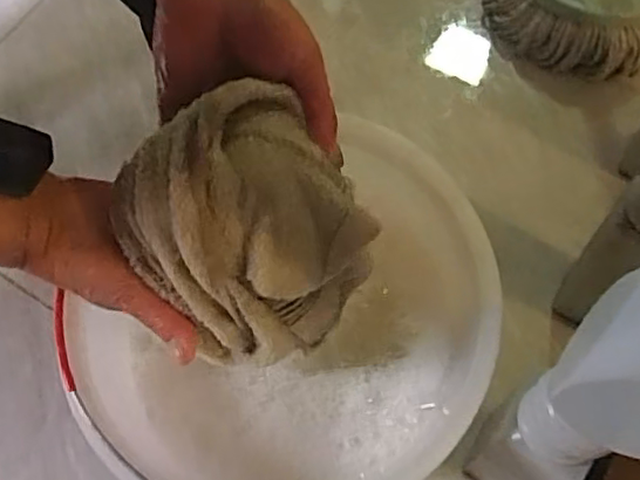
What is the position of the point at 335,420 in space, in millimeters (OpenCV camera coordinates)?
(11, 130, 478)

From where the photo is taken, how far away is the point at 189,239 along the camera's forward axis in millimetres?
316

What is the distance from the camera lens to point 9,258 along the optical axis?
0.364 m

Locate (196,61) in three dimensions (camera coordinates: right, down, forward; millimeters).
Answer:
(-65, -94, 350)

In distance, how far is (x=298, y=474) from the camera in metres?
0.455

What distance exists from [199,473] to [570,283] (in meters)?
0.368

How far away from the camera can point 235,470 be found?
1.520ft

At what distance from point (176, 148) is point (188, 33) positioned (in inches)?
2.93

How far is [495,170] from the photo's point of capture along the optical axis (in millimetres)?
715

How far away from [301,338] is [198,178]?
5.03 inches

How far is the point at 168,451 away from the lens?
1.551ft

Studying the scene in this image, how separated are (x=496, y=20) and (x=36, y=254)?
0.595 meters

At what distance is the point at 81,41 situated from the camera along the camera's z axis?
0.801 meters

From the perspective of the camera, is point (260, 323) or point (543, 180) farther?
point (543, 180)

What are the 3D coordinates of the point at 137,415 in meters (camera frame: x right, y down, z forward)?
(-0.132, 0.127, 0.484)

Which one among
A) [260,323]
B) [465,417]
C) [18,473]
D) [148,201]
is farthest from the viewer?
[18,473]

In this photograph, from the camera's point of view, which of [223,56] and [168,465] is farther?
[168,465]

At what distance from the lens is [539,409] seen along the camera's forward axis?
377 millimetres

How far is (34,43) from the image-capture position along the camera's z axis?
2.628 feet

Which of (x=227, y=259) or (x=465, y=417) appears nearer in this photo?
(x=227, y=259)

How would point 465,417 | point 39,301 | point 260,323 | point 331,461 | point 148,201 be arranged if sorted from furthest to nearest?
1. point 39,301
2. point 331,461
3. point 465,417
4. point 260,323
5. point 148,201

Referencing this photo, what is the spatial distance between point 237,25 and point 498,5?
0.514 meters

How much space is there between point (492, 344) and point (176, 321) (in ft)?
0.652
